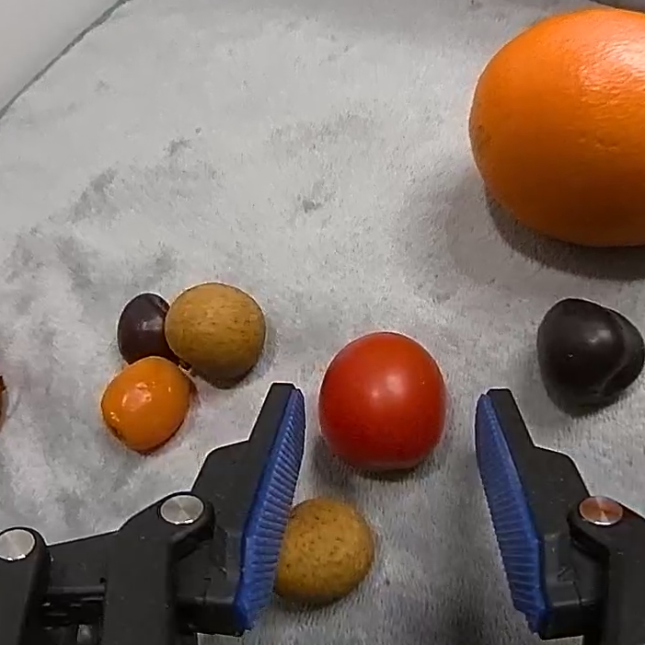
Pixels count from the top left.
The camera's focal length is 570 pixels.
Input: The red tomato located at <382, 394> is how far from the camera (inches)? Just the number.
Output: 4.8
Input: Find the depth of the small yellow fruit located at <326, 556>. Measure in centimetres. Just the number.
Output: 10.8
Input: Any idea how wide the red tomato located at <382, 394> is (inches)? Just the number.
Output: 1.1
